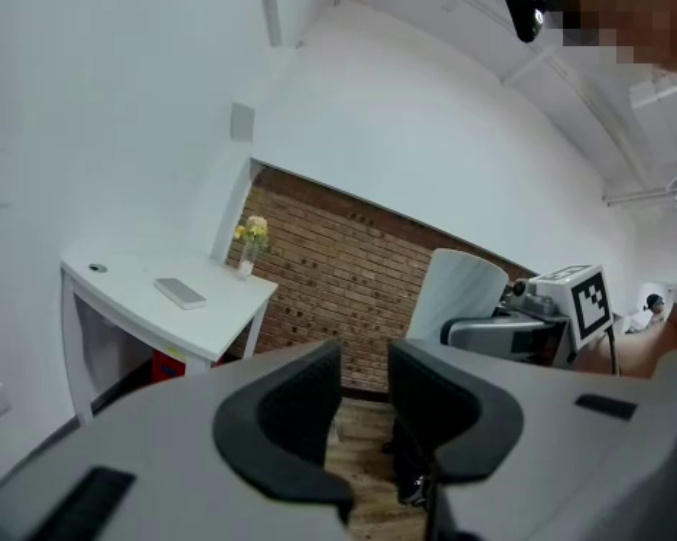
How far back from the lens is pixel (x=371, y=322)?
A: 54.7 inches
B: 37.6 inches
A
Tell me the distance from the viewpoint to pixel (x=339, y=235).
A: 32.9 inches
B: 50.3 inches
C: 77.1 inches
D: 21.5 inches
B
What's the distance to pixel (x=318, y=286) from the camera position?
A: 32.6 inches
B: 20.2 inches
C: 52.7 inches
C
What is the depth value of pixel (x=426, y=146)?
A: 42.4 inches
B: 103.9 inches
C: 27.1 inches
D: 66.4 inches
A
